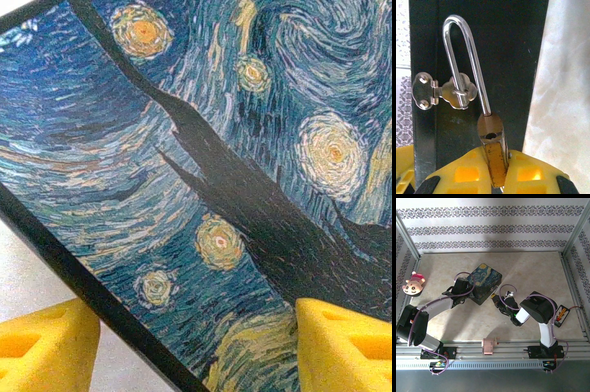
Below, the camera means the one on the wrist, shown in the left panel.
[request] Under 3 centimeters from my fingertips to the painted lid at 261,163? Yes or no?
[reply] No.
